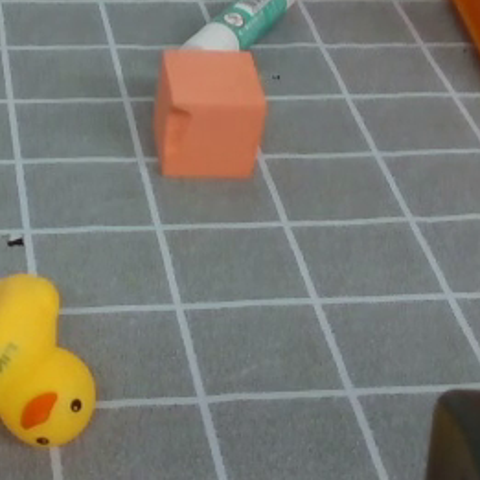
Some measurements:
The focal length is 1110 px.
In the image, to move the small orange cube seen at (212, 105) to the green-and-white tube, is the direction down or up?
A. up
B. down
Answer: A
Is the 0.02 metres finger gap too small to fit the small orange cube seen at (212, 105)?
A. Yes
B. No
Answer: A
